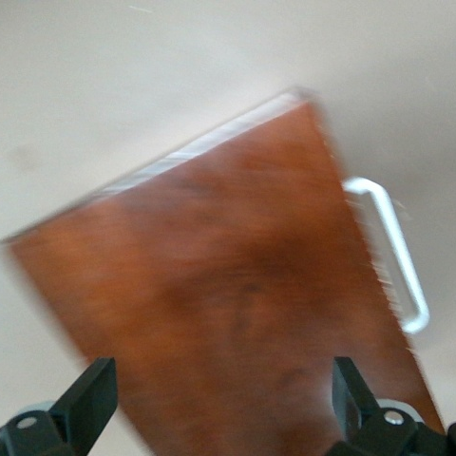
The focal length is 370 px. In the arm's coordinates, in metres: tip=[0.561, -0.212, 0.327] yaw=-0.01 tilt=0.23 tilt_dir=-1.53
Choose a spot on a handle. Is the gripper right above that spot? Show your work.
Handle: pixel (396, 255)
Spot straight below the gripper: (232, 263)
Offset right in the picture ≈ 0.216 m
Offset up in the picture ≈ -0.083 m, ignoring height (the point only appears above the landing spot because of the viewpoint)
Picture right, in the arm's axes = (cos(yaw), sin(yaw)) = (cos(-0.01), sin(-0.01)) = (1.000, -0.010)
Picture up, in the arm's axes = (-sin(yaw), cos(yaw)) = (0.010, 1.000)
Move = offset right · picture right + offset up · picture up = 0.216 · (1.000, -0.010) + (-0.083) · (0.010, 1.000) = (0.215, -0.085) m
Goal = tip + move = (0.561, -0.212) + (0.215, -0.085) = (0.776, -0.297) m
Distance to move = √(0.215² + (-0.085)²) = 0.231 m
Lined up (within 0.02 m)? 0.231 ≥ 0.02, so no
